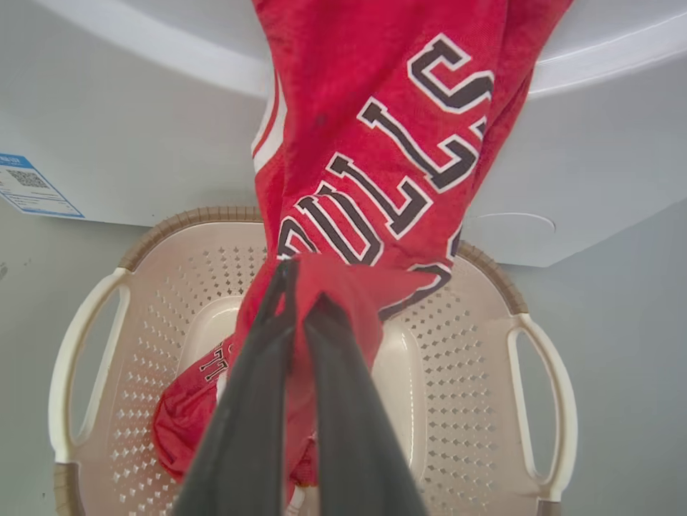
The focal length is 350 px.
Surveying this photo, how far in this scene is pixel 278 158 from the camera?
194 millimetres

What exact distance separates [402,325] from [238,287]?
0.18 metres

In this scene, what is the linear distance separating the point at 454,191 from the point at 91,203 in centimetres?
34.0

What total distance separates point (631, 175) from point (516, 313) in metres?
0.13

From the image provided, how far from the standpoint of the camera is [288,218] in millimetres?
199

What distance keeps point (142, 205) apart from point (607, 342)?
552mm

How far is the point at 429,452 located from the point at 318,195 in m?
0.28

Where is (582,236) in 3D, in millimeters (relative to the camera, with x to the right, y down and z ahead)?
(234, -22, 365)

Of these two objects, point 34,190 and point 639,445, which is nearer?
point 34,190

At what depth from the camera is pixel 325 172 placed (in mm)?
201

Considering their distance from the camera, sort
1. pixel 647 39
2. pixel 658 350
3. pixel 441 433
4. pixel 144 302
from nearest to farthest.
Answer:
pixel 647 39
pixel 144 302
pixel 441 433
pixel 658 350

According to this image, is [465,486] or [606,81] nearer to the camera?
[606,81]

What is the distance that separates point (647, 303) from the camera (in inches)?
19.07

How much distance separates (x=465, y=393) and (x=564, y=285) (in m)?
0.25

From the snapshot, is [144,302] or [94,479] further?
[144,302]

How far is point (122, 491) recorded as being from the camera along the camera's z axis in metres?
0.23

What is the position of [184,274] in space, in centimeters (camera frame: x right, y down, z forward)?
(-14.2, 1.5, 30.5)

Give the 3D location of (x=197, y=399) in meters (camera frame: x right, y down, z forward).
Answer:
(-0.128, 0.124, 0.301)

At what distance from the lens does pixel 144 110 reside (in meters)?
0.22

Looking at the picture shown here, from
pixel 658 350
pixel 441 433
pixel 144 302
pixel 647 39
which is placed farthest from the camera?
pixel 658 350

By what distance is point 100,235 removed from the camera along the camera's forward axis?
1.270 ft

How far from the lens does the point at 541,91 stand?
0.20m

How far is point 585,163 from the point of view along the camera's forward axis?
0.858 feet
